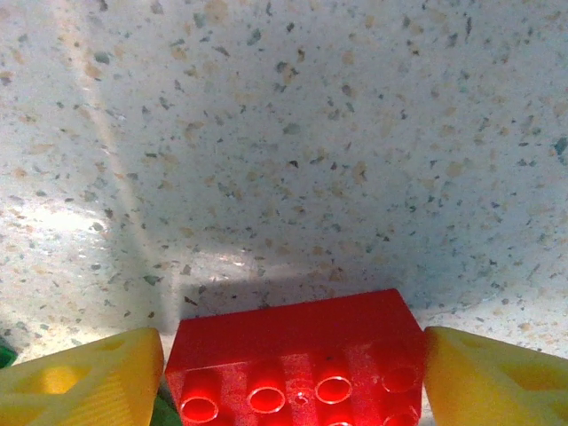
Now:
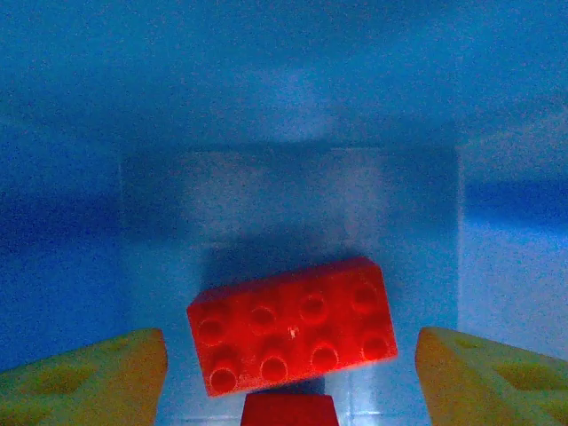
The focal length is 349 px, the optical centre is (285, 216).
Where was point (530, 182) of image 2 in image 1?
out of view
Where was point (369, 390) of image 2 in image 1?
out of view
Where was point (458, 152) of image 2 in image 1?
out of view
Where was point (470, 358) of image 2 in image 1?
on the gripper
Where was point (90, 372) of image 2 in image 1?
on the gripper
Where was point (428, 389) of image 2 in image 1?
on the gripper
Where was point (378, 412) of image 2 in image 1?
out of view
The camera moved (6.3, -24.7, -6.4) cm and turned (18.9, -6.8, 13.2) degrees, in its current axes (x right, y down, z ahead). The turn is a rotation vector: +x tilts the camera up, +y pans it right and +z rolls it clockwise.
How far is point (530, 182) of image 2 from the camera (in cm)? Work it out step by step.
Match in image 1: out of view, so can't triangulate
Estimated depth ≈ 9.5 cm
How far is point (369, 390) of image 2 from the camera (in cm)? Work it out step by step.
Match in image 1: out of view, so can't triangulate
Estimated depth ≈ 13.2 cm
